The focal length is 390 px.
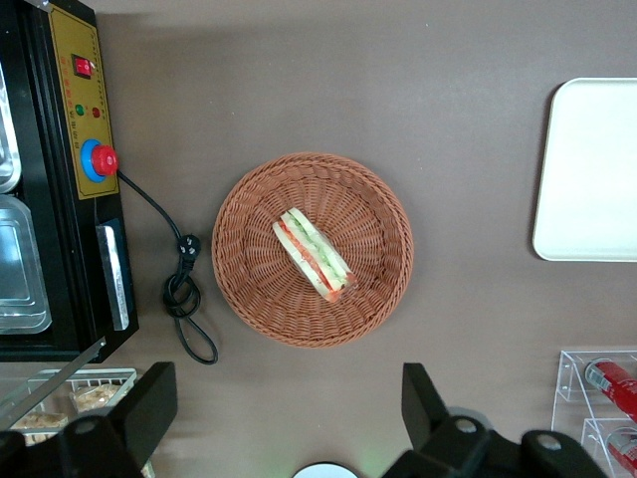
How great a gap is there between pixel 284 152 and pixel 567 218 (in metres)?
0.44

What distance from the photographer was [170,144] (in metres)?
0.58

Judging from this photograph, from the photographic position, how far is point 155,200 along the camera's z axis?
1.986ft

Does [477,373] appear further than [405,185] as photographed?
Yes

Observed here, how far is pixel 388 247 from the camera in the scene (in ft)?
1.92

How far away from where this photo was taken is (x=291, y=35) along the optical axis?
1.782ft

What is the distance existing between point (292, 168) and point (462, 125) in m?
0.26

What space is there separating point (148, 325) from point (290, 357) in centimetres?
24.8

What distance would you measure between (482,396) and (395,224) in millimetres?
360

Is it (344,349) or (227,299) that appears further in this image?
(344,349)

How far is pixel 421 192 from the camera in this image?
58.8cm

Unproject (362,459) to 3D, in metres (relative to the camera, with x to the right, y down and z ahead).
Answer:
(0.076, 0.395, 0.706)

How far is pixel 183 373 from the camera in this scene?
677 mm

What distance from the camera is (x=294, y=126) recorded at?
1.878 feet

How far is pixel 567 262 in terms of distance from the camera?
1.983ft

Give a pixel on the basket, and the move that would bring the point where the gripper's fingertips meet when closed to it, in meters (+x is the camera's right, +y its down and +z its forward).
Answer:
[249, 299], offset (-0.100, 0.033, 0.437)

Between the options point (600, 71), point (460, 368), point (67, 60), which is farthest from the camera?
point (460, 368)

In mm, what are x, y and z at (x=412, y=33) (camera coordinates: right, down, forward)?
(128, -295, 536)
